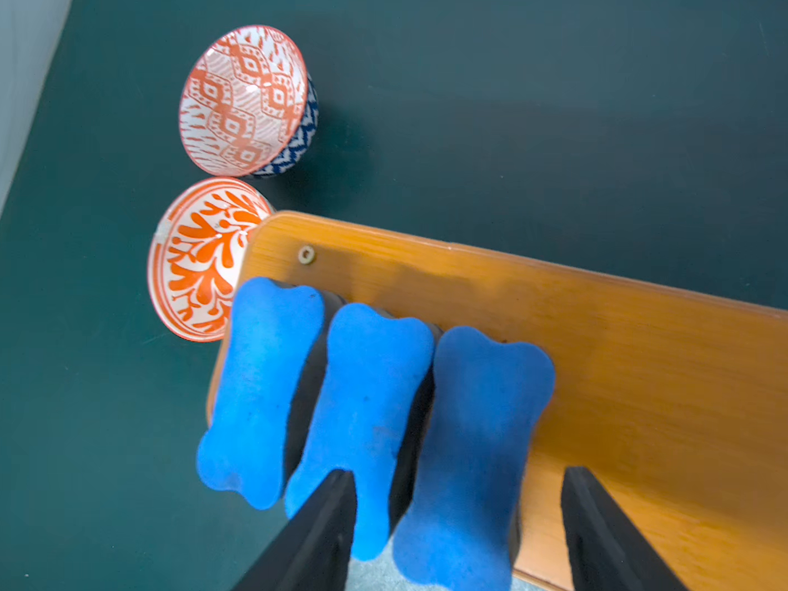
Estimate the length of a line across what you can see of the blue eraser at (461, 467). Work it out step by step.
Physical span ≈ 2.9 cm
Opposite edges: (419, 458), (522, 481)
Apparent span = sqrt((522 - 419)^2 + (481 - 458)^2) = 106 px
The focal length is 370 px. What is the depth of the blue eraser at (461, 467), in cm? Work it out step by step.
Distance from the camera = focal length * physical span / apparent span = 370 * 2.9 / 106 = 10.1 cm
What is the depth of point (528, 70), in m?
0.30
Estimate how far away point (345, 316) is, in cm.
12.2
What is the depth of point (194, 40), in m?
0.40
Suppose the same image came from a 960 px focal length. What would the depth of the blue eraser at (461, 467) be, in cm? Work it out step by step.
Distance from the camera = focal length * physical span / apparent span = 960 * 2.9 / 106 = 26.3 cm
